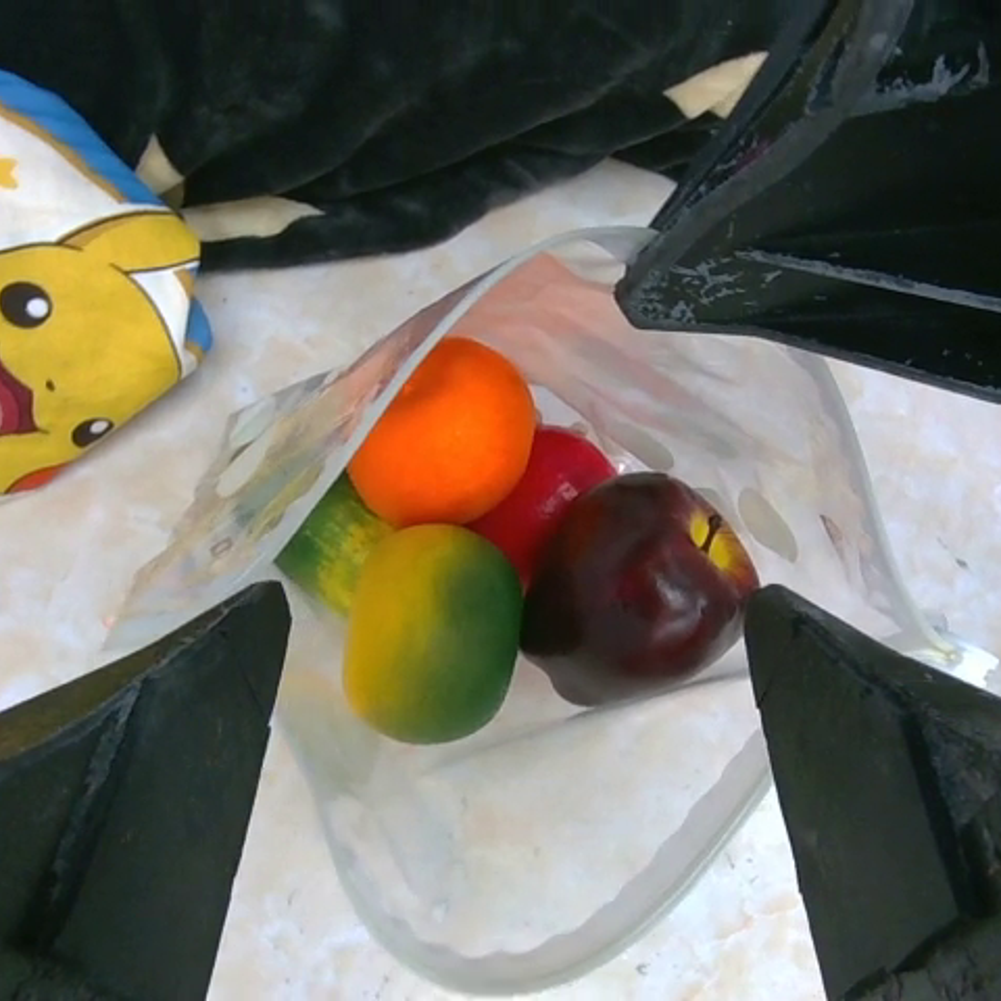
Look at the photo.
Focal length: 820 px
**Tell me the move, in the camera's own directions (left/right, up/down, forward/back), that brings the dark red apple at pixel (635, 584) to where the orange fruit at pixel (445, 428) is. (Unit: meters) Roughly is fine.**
Left: 0.06 m, up: 0.05 m, forward: 0.02 m.

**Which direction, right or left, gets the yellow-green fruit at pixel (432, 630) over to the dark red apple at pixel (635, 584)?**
Right.

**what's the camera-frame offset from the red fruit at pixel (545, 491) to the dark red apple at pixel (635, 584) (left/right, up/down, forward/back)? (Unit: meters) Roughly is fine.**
Right: 0.03 m, down: 0.03 m, back: 0.05 m.

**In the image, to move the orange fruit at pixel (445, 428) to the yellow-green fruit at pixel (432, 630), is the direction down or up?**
Down.

